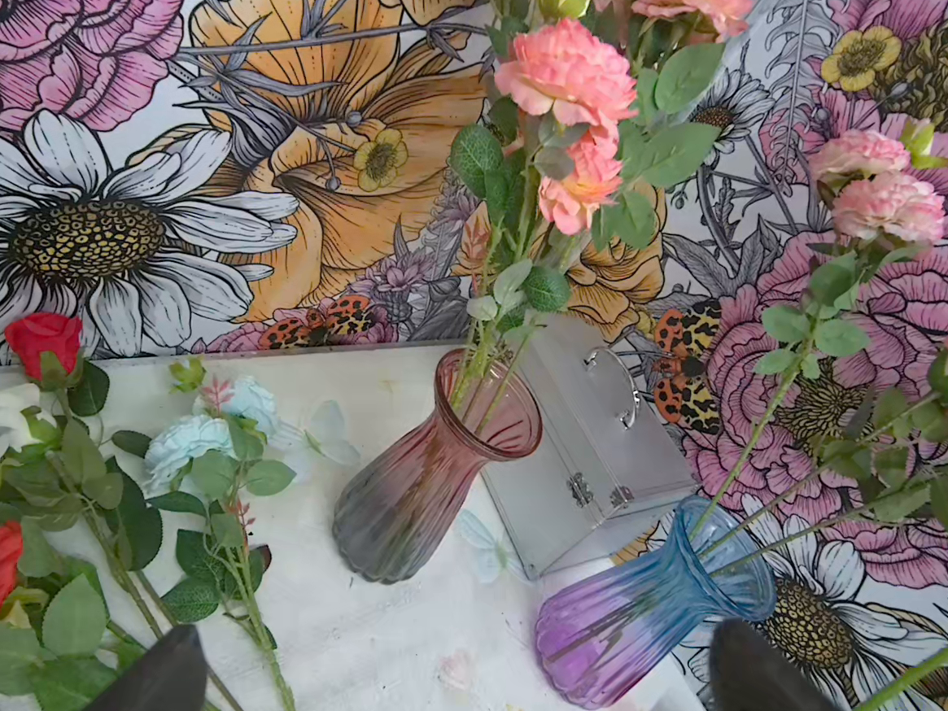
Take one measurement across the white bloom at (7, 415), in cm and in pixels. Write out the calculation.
True span ~ 4.4 cm
Opposite edges: (2, 389), (15, 448)
Span in the image = sqrt((15 - 2)**2 + (448 - 389)**2) = 60 px
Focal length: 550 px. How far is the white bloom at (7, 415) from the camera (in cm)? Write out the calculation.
Distance from the camera = focal length * true span / span in the image = 550 * 4.4 / 60 = 40.3 cm
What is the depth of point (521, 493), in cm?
64.6
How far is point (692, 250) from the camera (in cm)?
70.0
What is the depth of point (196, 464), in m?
0.45
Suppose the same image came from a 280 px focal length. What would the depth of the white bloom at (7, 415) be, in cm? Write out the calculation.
Distance from the camera = focal length * true span / span in the image = 280 * 4.4 / 60 = 20.5 cm
